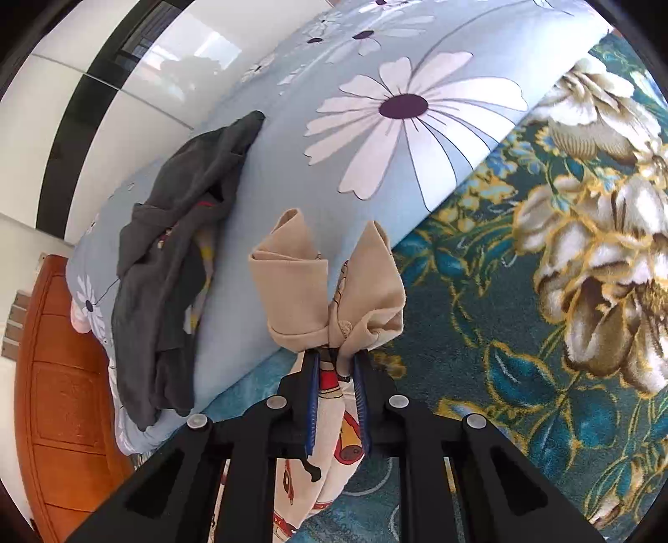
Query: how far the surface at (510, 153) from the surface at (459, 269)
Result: 11.9 cm
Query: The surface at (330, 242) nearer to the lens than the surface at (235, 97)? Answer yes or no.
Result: Yes
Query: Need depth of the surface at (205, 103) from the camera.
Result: 97.0 cm
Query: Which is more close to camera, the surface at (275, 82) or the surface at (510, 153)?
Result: The surface at (510, 153)
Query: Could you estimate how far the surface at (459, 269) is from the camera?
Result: 17.2 cm
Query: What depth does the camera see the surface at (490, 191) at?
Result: 16.7 cm
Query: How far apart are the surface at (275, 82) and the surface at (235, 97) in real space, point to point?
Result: 31.5 cm
